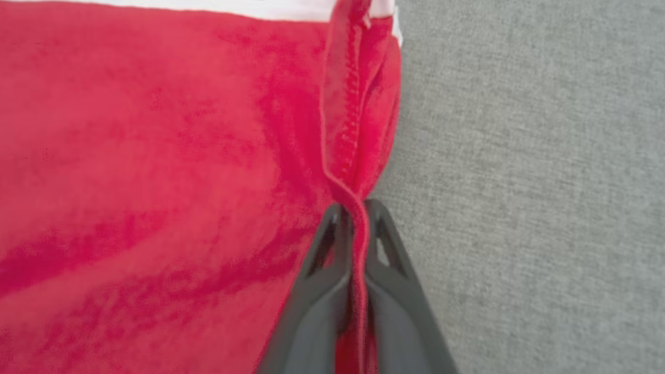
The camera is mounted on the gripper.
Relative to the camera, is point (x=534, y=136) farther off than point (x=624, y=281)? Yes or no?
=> yes
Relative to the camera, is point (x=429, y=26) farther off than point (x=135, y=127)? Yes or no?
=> yes
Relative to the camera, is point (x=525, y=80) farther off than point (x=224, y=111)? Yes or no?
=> yes
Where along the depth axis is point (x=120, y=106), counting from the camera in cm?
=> about 13.8 centimeters
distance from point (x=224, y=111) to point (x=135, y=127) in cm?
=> about 2.9 centimeters
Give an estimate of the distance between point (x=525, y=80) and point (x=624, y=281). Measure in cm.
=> about 7.9 centimeters
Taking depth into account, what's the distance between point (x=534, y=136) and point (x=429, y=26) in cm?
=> about 6.1 centimeters
